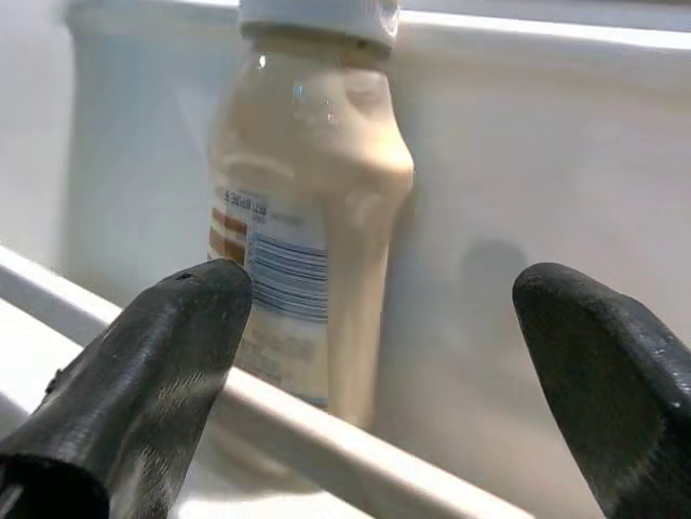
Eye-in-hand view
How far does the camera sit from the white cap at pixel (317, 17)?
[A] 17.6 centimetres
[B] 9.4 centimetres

[B]

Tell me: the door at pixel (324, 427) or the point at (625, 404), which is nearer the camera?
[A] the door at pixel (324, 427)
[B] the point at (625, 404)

[B]

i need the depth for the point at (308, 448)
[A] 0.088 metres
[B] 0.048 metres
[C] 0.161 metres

[A]

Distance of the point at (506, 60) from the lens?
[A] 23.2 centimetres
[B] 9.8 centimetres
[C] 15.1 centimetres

[B]

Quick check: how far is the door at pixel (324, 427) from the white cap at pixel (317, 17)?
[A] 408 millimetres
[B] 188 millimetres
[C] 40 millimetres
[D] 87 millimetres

[D]

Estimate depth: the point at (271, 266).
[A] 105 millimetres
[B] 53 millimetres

[A]

